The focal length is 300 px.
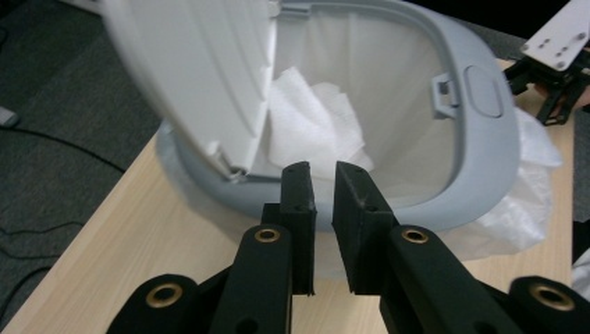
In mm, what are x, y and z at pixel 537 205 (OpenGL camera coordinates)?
(151, -24, -186)

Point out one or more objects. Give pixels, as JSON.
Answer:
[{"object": "paper", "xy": [312, 121]}]

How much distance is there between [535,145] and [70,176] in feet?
4.701

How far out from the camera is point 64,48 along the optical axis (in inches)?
59.92

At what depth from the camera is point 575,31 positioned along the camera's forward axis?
0.339 m

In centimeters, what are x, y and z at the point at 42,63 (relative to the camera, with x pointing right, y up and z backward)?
(-124.1, 51.1, -147.2)

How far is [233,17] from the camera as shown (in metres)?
0.166

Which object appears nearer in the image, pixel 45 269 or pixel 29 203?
pixel 45 269

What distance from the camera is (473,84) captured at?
0.619 feet

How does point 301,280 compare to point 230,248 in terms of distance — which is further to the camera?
point 230,248

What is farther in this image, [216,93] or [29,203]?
[29,203]

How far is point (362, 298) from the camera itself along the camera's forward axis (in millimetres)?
360

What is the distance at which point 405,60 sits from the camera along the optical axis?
24.2 cm

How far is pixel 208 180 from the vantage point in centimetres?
15.9

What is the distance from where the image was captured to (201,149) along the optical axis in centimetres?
12.6

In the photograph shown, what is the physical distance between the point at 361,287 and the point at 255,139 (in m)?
0.133

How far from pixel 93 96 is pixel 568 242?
166.4 cm

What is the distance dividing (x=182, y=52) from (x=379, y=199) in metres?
0.086
